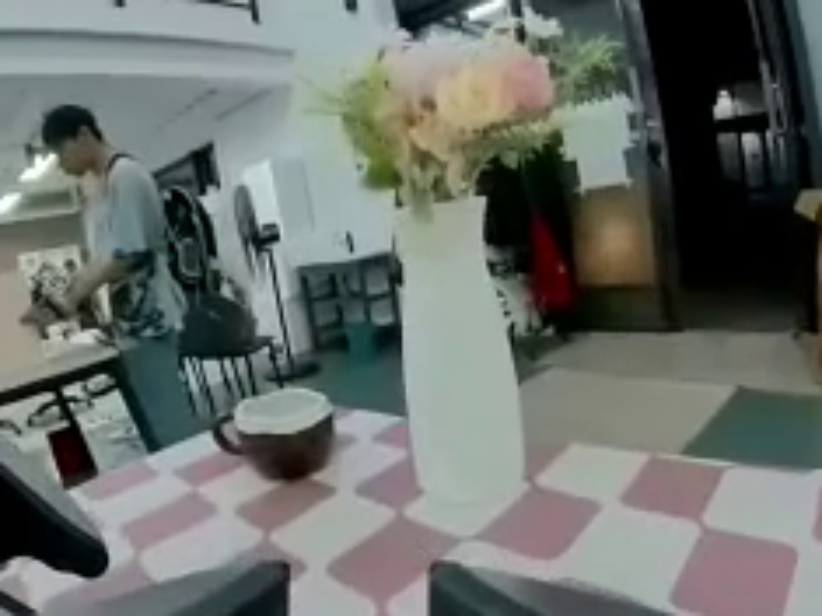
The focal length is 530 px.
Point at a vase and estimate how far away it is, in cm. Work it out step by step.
Position in the image: (466, 418)
Opposite edges: (402, 361), (510, 345)
Apparent span = sqrt((510 - 402)^2 + (361 - 345)^2) = 109 px
True span ≈ 8.4 cm
Depth = focal length * true span / apparent span = 530 * 8.4 / 109 = 40.8 cm
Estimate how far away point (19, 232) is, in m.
4.242
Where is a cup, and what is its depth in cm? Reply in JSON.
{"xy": [288, 432], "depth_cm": 48.6}
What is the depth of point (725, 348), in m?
2.566
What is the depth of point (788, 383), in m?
1.979
